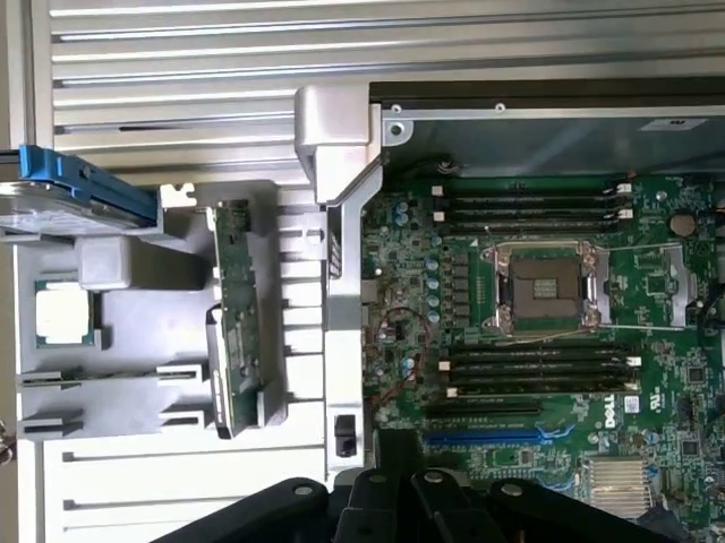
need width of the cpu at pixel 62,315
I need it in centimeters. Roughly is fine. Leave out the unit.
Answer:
5
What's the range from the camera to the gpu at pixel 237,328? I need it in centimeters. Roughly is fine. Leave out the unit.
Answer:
31
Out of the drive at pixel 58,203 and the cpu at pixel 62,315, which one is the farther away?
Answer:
cpu
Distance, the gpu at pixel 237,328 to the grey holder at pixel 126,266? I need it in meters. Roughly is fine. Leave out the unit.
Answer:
0.10
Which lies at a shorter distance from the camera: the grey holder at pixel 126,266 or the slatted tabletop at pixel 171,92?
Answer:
grey holder
